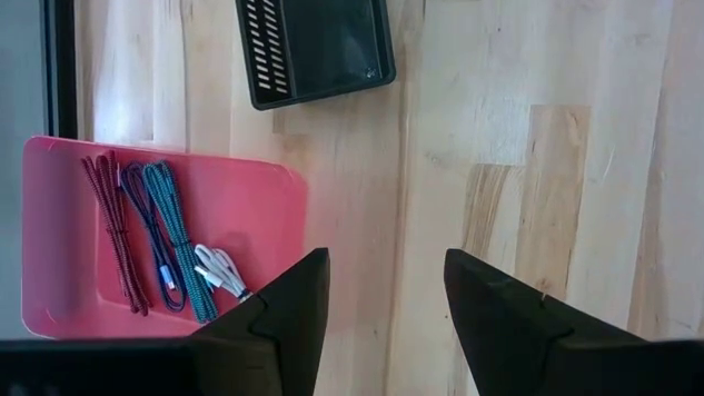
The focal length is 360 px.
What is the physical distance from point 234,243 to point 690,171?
38.1cm

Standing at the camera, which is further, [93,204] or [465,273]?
[93,204]

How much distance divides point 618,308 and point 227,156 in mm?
362

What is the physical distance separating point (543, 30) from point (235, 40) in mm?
264

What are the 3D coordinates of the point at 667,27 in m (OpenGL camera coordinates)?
(0.228, 0.123, -0.257)

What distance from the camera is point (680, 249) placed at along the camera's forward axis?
26.6 cm

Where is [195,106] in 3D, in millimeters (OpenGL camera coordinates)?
(-152, 89, -351)

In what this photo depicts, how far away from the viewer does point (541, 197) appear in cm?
28.6

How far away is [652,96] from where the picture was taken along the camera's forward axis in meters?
0.262

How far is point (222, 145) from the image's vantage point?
0.348 meters

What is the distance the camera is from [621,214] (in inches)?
10.76

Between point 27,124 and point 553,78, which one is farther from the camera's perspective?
point 27,124

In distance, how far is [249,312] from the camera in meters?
0.067

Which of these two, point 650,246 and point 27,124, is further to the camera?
point 27,124

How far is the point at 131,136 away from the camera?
14.63 inches

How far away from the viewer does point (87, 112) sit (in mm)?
382

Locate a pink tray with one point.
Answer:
(164,243)

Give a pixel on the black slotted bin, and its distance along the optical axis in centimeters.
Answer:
[319, 48], 31.5 centimeters

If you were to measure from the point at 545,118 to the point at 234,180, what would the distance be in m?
0.277
